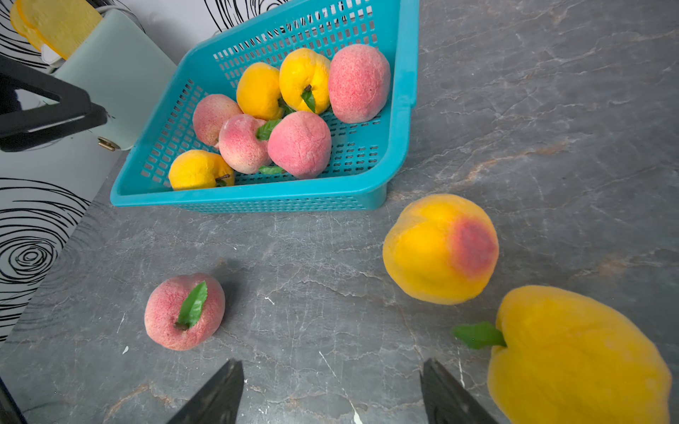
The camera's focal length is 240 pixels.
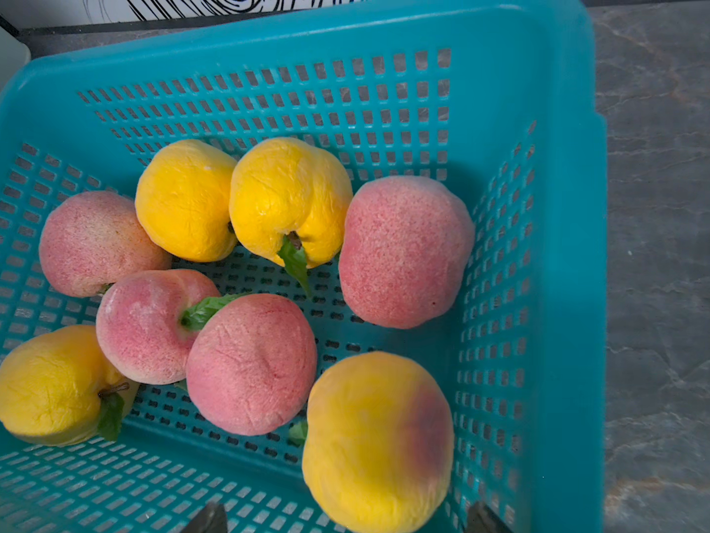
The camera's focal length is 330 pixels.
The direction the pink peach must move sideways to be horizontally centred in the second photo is right.
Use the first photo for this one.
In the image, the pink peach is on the left.
